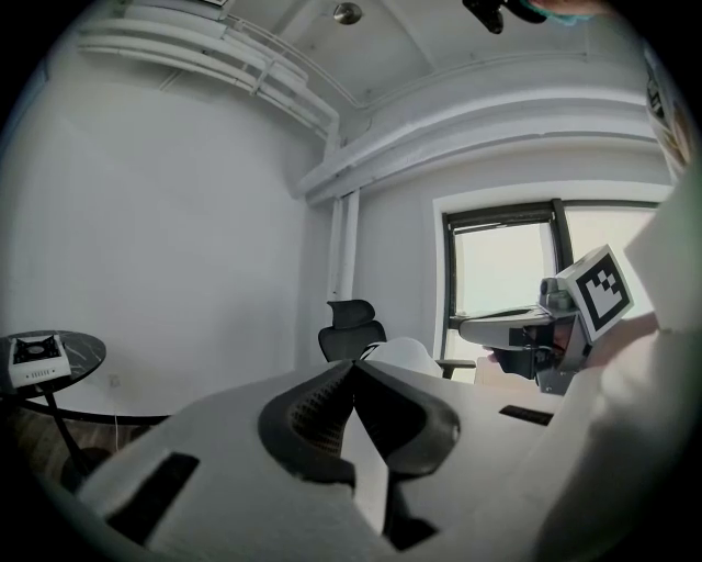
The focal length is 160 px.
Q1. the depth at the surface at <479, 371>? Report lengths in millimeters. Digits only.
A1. 634

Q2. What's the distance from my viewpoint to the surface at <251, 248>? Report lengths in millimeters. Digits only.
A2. 1229

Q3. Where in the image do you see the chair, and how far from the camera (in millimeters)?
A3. <351, 328>, 929 millimeters

